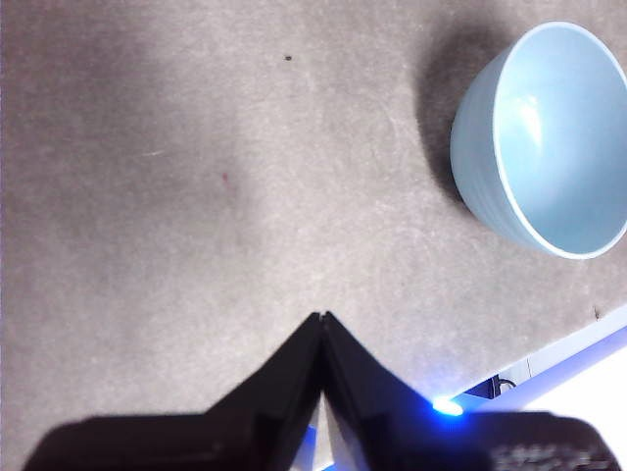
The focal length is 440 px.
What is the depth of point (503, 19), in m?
0.29
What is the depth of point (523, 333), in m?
0.28
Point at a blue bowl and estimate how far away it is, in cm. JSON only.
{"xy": [539, 137], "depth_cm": 28.1}
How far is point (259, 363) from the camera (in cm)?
20.3
